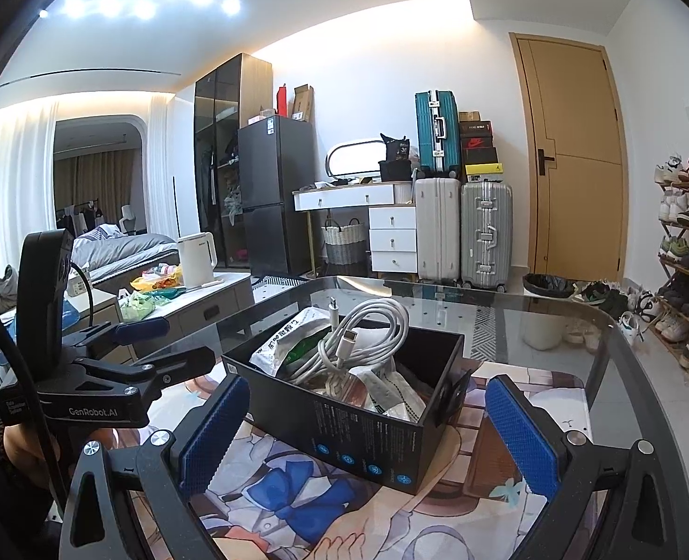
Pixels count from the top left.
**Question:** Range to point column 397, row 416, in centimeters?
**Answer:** Approximately 17.5 cm

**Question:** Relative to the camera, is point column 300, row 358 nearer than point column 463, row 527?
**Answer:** No

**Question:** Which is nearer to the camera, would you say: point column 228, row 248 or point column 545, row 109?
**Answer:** Point column 545, row 109

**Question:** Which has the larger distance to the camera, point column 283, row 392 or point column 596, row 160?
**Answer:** Point column 596, row 160

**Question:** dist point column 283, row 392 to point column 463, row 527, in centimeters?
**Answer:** Approximately 15.5 cm

